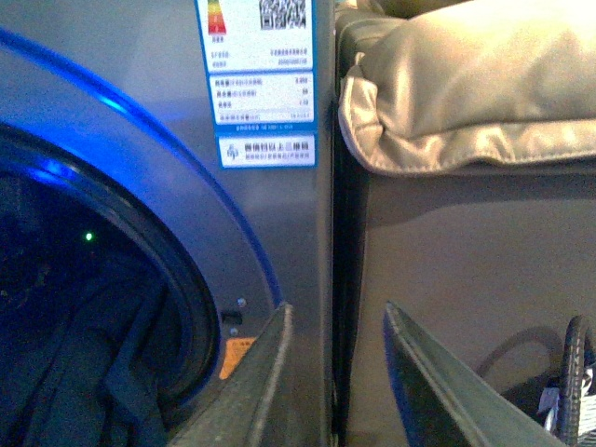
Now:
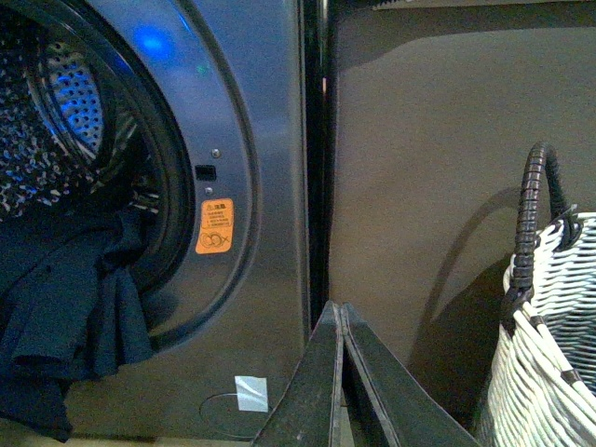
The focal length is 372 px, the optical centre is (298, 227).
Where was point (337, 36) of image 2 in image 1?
[367, 199]
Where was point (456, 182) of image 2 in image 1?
[485, 321]
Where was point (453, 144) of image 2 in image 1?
[483, 291]
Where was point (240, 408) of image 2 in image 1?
out of view
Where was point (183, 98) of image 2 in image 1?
[209, 258]
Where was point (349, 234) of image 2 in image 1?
[374, 359]
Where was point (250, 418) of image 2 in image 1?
out of view
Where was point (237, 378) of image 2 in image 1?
out of view
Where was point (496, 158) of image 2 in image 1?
[528, 303]
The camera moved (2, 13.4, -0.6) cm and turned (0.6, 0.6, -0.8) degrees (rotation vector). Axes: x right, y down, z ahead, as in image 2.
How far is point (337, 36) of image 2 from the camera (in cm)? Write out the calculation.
Same point in image 1: (367, 199)
Lens distortion: small
Without the rotation = (367, 199) rotated by (-0.6, -0.6, 0.8) degrees = (363, 204)
Shift in y = 204 - 36 = 168 px
Pixels from centre = 204 - 227 = -23 px
Depth = (focal length * move down - pixels from centre * move ahead) / shift = (372 * 13.4 - (-23) * (-0.6)) / 168 = (4984.8 - 13.8) / 168 = 4971 / 168 = 29.6 cm
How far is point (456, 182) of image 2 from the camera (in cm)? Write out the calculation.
Same point in image 1: (485, 321)
Lens distortion: small
Without the rotation = (485, 321) rotated by (-0.6, -0.6, 0.8) degrees = (479, 327)
Shift in y = 327 - 182 = 145 px
Pixels from centre = 327 - 227 = 100 px
Depth = (focal length * move down - pixels from centre * move ahead) / shift = (372 * 13.4 - 100 * (-0.6)) / 145 = (4984.8 - (-60)) / 145 = 5044.8 / 145 = 34.8 cm
